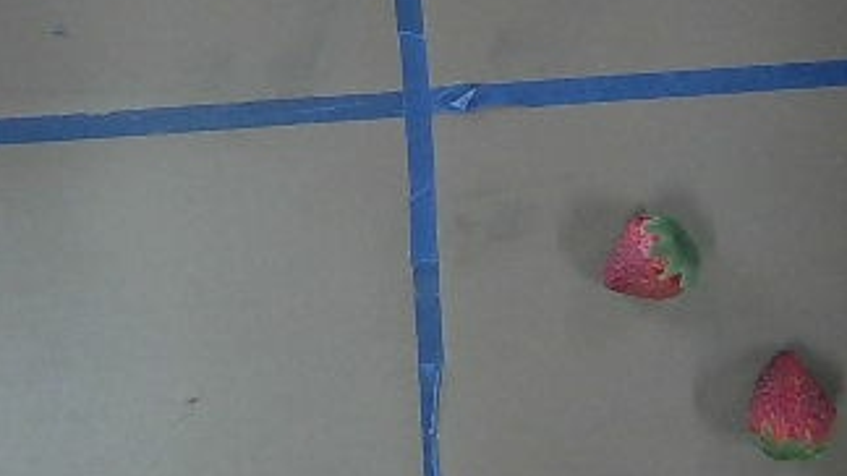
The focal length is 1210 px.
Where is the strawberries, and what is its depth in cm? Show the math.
Location: (649, 260)
Endpoints: (612, 247), (698, 268)
Size in the image = √((698 - 612)² + (268 - 247)²) = 89 px
True size ≈ 3.2 cm
Distance from the camera = focal length · true size / size in the image = 1210 · 3.2 / 89 = 43.5 cm
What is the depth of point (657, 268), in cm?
43.8
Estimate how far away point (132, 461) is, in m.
0.470
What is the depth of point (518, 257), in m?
0.466
